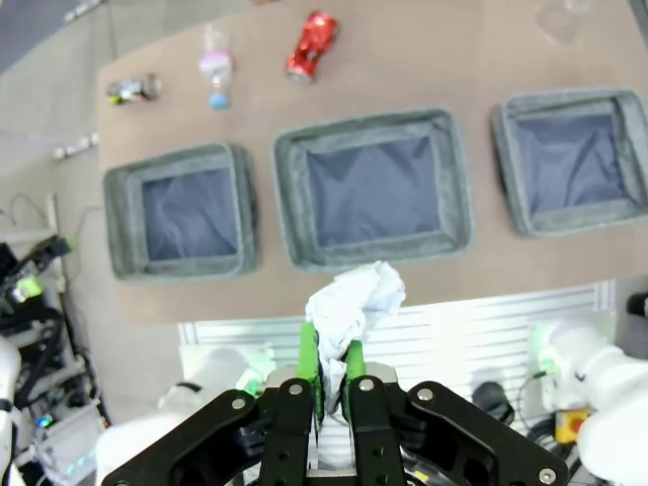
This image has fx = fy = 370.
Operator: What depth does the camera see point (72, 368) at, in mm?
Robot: Close to 1771 mm.
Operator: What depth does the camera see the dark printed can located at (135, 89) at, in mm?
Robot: Close to 625 mm.
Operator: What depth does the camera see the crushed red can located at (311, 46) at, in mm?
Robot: Close to 557 mm.
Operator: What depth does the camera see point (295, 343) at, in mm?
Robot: Close to 810 mm.
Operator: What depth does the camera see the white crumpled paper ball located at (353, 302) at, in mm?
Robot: Close to 135 mm.
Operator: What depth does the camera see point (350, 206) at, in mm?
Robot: Close to 612 mm.
